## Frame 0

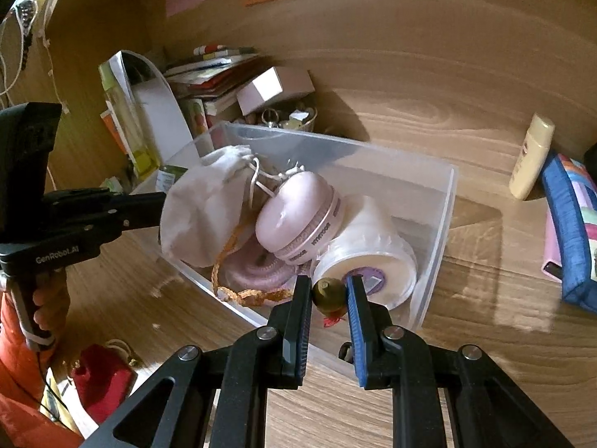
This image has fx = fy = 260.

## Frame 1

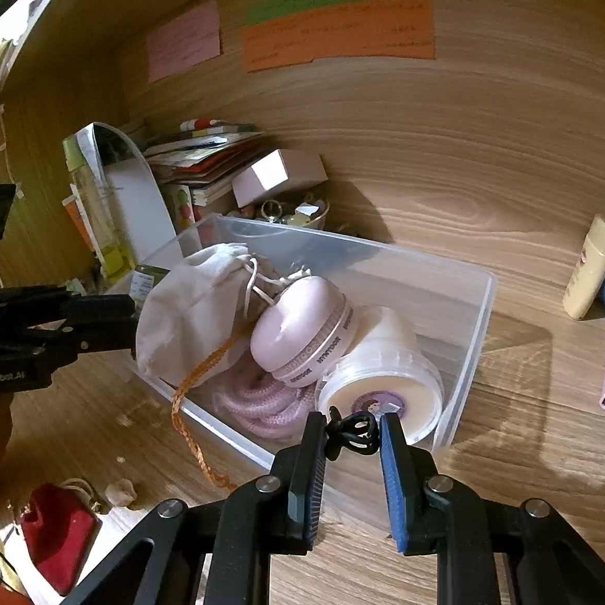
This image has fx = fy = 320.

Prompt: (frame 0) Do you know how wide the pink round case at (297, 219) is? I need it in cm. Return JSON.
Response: {"result_cm": 4.4}

